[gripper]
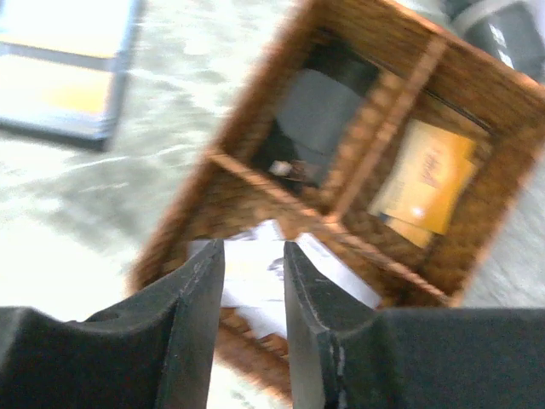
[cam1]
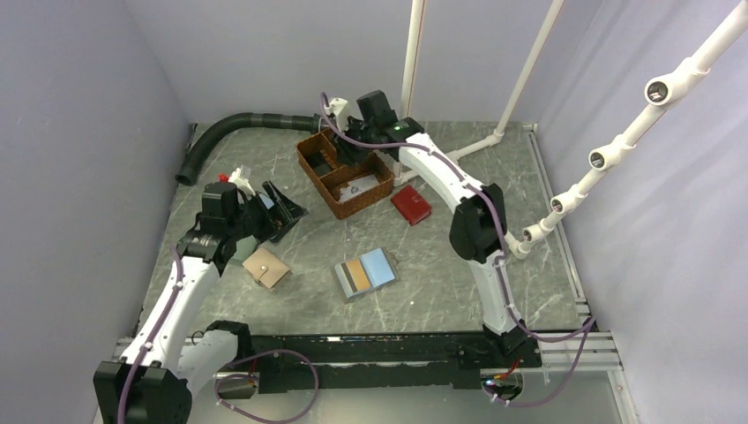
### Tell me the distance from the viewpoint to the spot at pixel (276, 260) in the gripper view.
30.5 cm

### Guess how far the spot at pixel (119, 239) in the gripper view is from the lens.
31.0 cm

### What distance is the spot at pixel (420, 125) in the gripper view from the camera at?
31.7 cm

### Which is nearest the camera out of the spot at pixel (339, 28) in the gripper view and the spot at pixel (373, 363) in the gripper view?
the spot at pixel (373, 363) in the gripper view

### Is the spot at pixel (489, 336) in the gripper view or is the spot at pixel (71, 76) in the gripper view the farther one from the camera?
the spot at pixel (71, 76) in the gripper view

